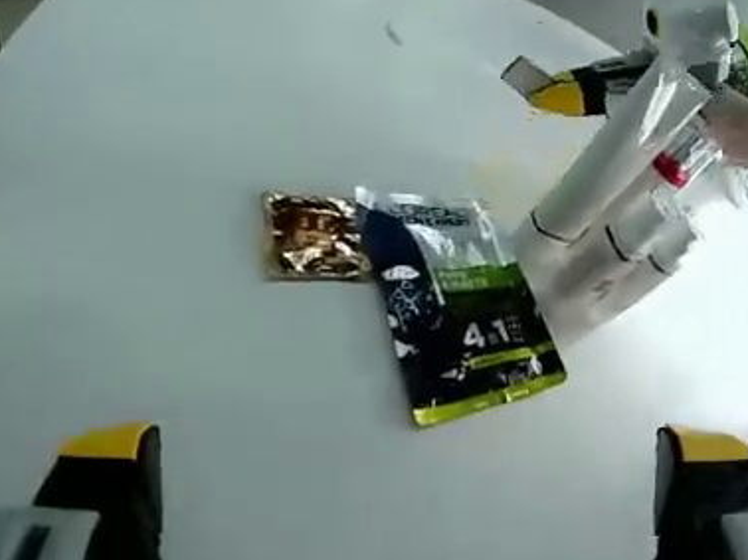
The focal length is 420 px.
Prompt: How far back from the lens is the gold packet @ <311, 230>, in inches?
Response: 9.8 inches.

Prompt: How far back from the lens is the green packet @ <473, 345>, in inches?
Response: 9.7 inches.

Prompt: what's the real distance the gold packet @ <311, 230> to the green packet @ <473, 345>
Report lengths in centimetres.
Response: 12.1 centimetres.

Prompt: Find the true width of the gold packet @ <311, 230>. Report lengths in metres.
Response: 0.057 metres.

